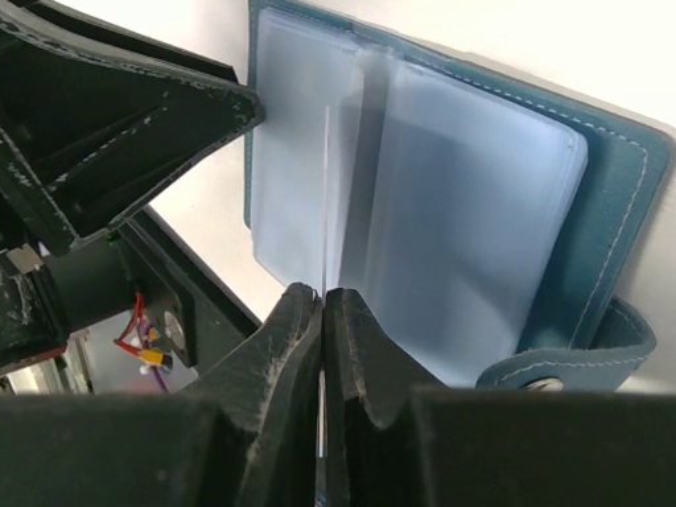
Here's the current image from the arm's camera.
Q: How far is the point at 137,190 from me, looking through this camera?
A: 19.2 centimetres.
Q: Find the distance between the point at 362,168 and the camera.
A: 17.6 centimetres.
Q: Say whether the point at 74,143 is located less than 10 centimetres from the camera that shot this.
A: No.
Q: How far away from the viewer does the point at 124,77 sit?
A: 17.2 centimetres.
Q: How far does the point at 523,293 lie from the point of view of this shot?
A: 14.4 centimetres.
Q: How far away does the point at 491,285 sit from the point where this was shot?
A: 15.2 centimetres.
